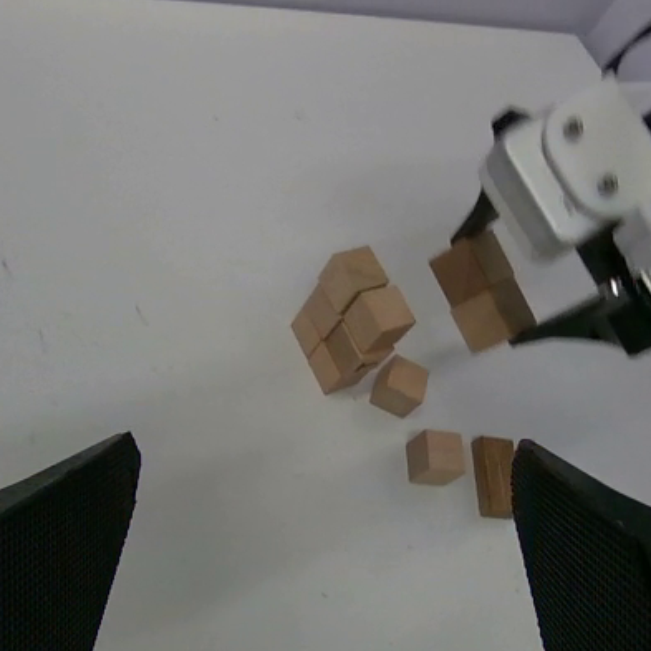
Check whether the width of the wood block at (434,453) is under 20 mm. True or false?

false

Tell me how wide the cube at (378,317) is.

Around 39 mm across.

